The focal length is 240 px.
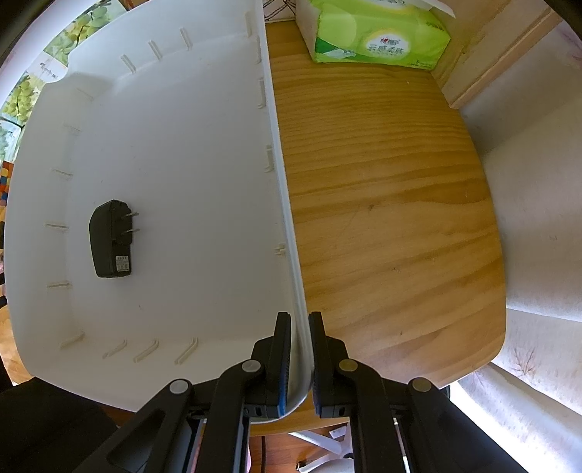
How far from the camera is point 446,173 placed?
0.168 meters

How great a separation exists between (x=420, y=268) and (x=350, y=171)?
0.300 feet

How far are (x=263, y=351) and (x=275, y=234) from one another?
0.312 ft

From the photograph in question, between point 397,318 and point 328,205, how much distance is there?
0.325 ft

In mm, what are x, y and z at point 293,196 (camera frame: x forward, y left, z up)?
(172, -1, 29)

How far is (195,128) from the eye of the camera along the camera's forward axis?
187 mm

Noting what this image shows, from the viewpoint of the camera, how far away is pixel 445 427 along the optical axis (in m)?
0.041

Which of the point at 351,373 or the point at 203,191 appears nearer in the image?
the point at 351,373

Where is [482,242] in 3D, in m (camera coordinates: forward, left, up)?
(0.161, -0.169, -0.001)

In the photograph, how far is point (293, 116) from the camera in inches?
7.00

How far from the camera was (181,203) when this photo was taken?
0.177 meters

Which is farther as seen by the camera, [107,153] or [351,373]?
[107,153]

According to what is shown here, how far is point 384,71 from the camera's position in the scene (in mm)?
177

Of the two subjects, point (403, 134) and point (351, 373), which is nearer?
point (351, 373)

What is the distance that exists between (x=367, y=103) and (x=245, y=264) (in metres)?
0.168

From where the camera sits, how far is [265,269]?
163mm

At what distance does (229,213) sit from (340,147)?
98mm

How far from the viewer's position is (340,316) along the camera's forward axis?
0.534ft

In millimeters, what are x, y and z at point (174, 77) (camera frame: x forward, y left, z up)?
(199, 130, 181)

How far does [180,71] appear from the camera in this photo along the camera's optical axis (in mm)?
200

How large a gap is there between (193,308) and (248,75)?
21.8 cm
